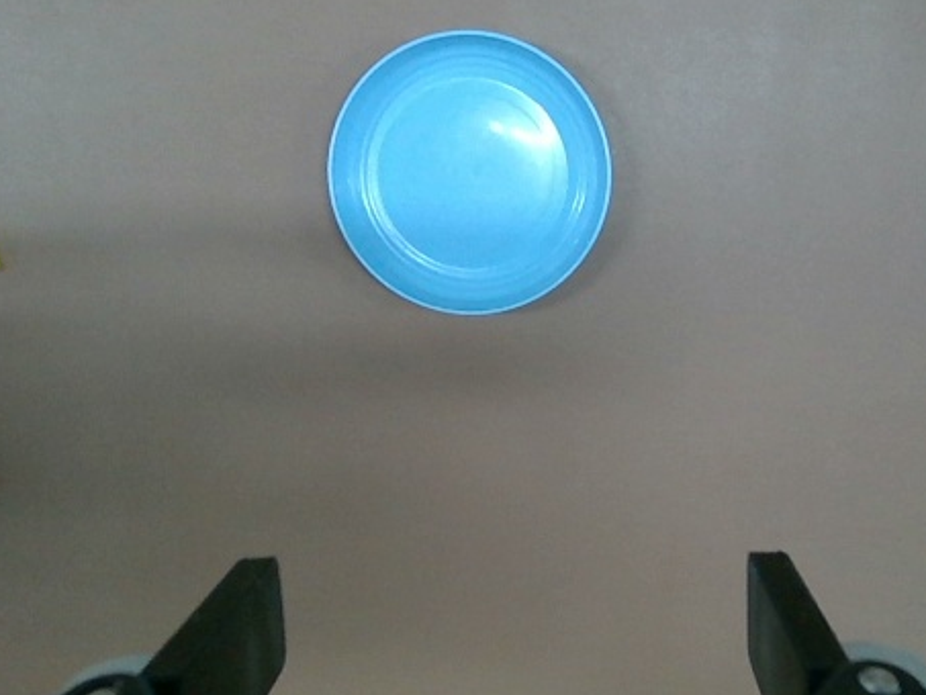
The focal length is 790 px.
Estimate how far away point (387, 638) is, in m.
0.63
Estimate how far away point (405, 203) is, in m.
0.57
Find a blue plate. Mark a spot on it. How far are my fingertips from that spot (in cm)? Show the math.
Where the fingertips would meet: at (516, 565), depth: about 16.4 cm
Blue plate: at (467, 174), depth: about 57.0 cm
Forward = object depth - fingertip depth = 57.0 - 16.4 = 40.6 cm
Right of the fingertips: about -6.2 cm
Down from the fingertips: about -13.3 cm
Distance = sqrt(forward^2 + right^2 + down^2) = sqrt(40.6^2 + (-6.2)^2 + (-13.3)^2) = 43.2 cm
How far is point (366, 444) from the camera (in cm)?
60.3
